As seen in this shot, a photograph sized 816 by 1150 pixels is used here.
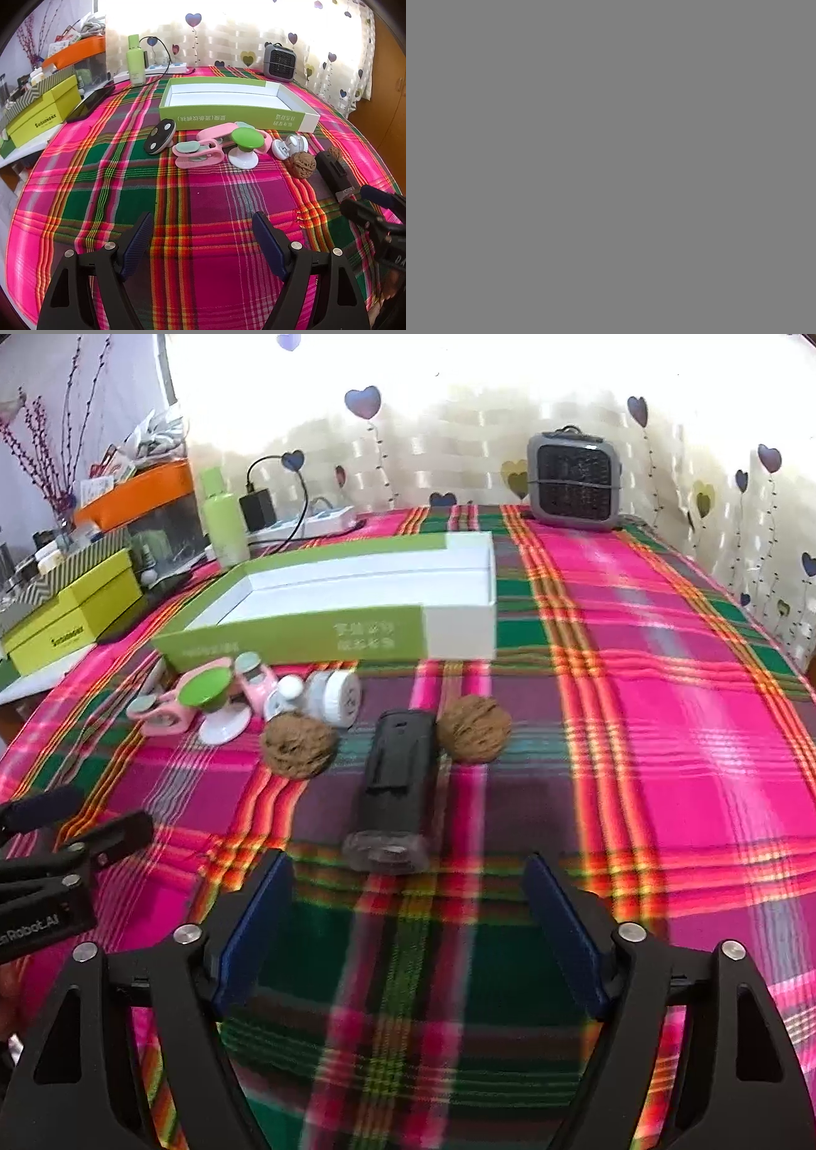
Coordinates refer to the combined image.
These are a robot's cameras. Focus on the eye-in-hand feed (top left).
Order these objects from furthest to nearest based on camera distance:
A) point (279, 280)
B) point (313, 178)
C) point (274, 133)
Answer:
1. point (274, 133)
2. point (313, 178)
3. point (279, 280)

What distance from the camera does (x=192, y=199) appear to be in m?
0.132

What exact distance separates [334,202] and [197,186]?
0.153m

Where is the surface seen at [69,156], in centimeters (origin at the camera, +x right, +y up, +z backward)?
(-20.1, 2.4, -17.0)

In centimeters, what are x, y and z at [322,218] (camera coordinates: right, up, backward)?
(11.6, -4.4, -11.3)

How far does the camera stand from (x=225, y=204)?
0.423ft

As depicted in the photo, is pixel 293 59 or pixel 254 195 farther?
pixel 293 59

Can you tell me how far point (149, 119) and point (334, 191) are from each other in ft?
0.870

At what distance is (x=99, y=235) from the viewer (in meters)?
0.105

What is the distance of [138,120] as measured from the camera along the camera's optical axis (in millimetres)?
219

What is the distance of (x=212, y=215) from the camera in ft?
0.403

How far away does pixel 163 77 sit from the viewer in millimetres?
390

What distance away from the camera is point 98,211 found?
12.0 centimetres

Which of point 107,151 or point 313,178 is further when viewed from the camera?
point 107,151

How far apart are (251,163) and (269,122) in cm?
8.2

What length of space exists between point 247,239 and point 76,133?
1.019 feet

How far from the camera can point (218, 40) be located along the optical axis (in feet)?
1.479
